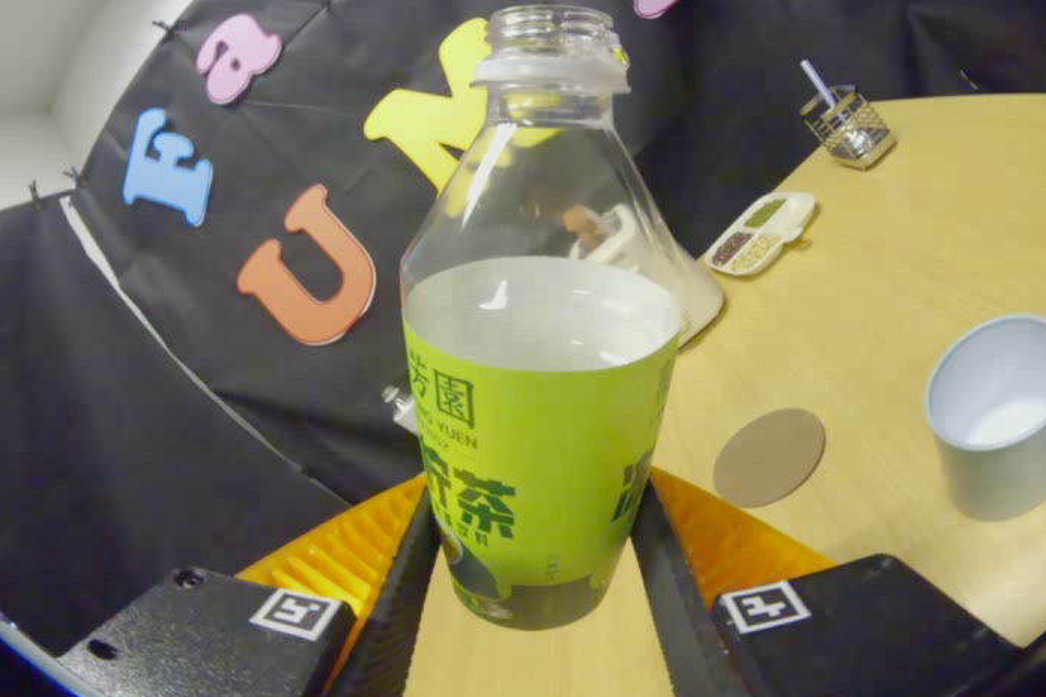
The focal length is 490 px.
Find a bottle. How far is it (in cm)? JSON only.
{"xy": [541, 326], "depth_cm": 8.5}
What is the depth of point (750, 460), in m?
0.312
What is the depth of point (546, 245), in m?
0.086
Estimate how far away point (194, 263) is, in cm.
88.8
